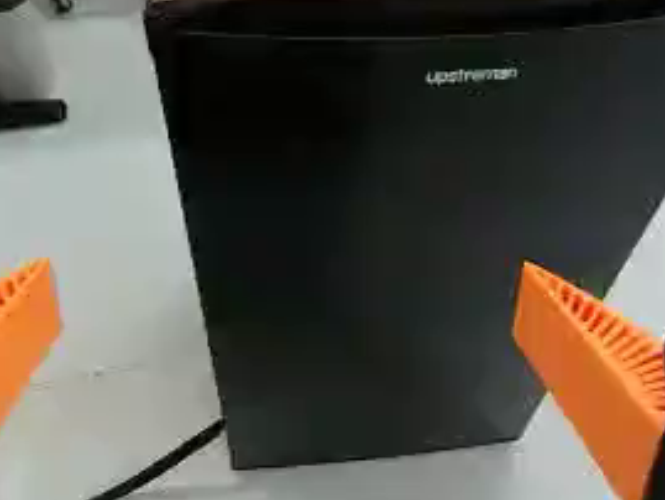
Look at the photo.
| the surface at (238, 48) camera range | 389 millimeters |
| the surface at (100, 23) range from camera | 1746 millimeters |
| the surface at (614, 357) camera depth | 146 millimeters |
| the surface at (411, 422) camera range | 912 millimeters |
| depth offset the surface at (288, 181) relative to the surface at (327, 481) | -484 millimeters |
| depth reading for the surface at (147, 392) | 1041 millimeters |
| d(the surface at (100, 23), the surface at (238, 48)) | 1623 millimeters |
